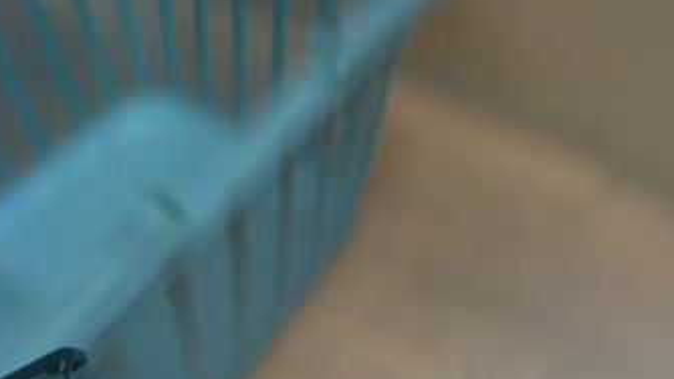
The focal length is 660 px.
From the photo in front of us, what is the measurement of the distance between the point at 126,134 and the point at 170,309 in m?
0.356

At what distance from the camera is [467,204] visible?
1.855 ft

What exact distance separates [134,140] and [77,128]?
4.4 cm

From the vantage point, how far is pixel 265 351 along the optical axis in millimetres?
476

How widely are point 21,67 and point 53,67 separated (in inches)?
1.04

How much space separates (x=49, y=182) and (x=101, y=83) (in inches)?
3.42

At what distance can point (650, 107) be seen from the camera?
541mm

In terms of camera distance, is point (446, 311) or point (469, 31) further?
point (469, 31)

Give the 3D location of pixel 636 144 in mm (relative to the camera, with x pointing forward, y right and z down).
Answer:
(573, 278, -42)

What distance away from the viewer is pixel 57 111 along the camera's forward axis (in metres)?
0.533

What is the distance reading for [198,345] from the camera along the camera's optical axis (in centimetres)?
31.5

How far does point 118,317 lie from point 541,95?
0.500 m

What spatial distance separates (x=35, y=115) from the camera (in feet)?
1.694

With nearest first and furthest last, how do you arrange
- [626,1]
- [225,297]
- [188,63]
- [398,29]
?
[398,29]
[225,297]
[626,1]
[188,63]

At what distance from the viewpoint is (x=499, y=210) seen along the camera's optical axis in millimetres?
562

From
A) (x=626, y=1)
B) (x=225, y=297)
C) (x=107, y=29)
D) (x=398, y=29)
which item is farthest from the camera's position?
(x=107, y=29)

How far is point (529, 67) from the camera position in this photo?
0.592 m

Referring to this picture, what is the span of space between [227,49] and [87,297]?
1.218 feet

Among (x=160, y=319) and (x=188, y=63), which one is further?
(x=188, y=63)

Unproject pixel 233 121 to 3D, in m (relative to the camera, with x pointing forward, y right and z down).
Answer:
(0.586, -0.087, -0.059)

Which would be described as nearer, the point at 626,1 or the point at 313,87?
the point at 313,87

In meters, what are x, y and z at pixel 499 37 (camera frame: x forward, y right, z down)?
(0.592, 0.152, -0.142)

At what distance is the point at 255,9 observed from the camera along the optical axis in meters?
0.483
